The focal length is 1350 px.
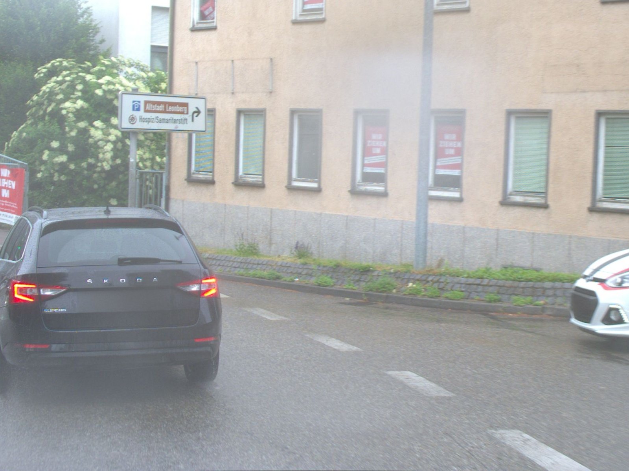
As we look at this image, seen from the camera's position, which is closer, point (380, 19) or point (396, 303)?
point (396, 303)

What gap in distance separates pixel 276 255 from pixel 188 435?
44.5 feet

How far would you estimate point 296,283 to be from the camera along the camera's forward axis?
20.3 metres

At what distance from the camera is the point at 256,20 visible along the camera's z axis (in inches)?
1062

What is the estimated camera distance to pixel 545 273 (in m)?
17.8

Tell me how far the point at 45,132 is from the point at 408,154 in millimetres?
16621

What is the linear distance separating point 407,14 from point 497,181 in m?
3.65

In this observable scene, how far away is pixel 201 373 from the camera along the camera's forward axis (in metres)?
9.78

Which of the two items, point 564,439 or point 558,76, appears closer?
point 564,439

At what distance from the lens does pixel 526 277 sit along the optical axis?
17720 millimetres

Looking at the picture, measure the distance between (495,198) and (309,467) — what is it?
14869mm

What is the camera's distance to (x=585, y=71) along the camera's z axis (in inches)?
822

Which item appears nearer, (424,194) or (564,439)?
(564,439)

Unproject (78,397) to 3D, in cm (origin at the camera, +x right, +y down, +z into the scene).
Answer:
(-172, 117, 977)

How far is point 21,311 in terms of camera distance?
959 centimetres

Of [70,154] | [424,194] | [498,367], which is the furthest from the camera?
[70,154]

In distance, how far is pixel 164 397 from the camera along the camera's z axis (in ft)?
32.3

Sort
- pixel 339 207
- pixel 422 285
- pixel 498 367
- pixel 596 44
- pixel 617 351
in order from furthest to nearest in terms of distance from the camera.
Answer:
pixel 339 207
pixel 596 44
pixel 422 285
pixel 617 351
pixel 498 367

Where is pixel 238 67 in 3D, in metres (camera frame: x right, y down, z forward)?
(-1.56, -3.41, 27.43)

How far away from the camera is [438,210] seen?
19.5 meters

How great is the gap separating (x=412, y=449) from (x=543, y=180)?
45.2 feet

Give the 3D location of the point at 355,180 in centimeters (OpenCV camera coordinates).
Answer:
(76, -101, 2495)

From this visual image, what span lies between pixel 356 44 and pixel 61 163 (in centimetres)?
1460
